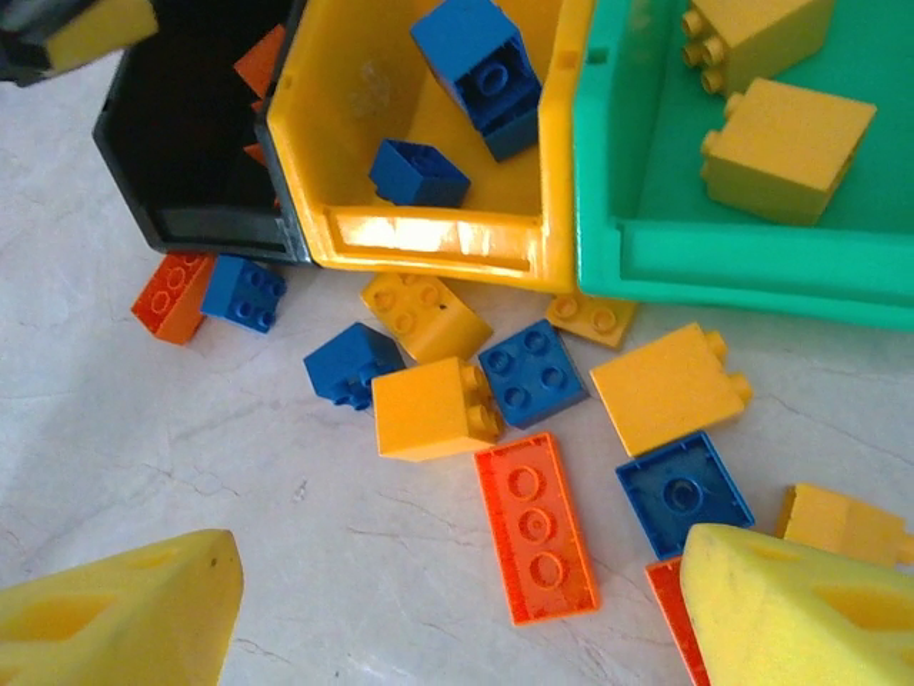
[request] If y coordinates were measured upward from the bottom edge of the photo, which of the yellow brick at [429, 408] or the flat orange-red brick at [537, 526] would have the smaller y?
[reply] The flat orange-red brick.
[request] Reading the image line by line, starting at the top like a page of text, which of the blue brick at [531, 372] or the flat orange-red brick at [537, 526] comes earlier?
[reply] The blue brick.
